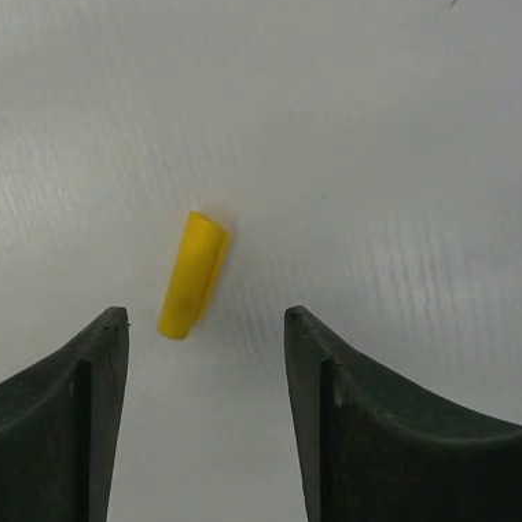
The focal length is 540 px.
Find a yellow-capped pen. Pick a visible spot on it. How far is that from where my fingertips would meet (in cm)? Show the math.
Where the fingertips would meet: at (205, 318), depth: about 15.0 cm
Yellow-capped pen: at (205, 239), depth: about 16.6 cm
Ahead = object depth - fingertip depth = 16.6 - 15.0 = 1.6 cm
Right of the fingertips: about 0.0 cm
Down from the fingertips: about -2.2 cm
Distance = sqrt(ahead^2 + right^2 + down^2) = sqrt(1.6^2 + 0.0^2 + (-2.2)^2) = 2.7 cm
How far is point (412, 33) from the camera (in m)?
0.156
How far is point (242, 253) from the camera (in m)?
0.176
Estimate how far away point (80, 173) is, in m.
0.171
